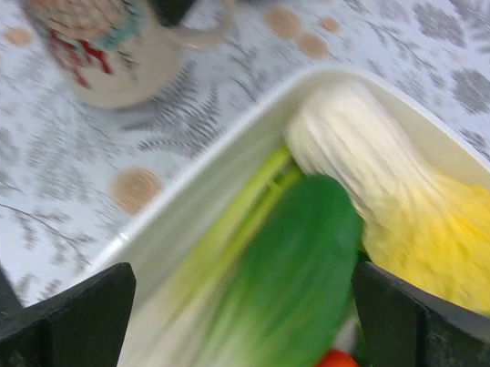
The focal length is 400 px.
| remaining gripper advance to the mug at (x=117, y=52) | 16.0 cm |
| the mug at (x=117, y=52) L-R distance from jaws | left 8.1 cm |
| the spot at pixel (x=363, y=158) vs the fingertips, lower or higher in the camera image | higher |
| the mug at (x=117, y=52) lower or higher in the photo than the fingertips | higher |
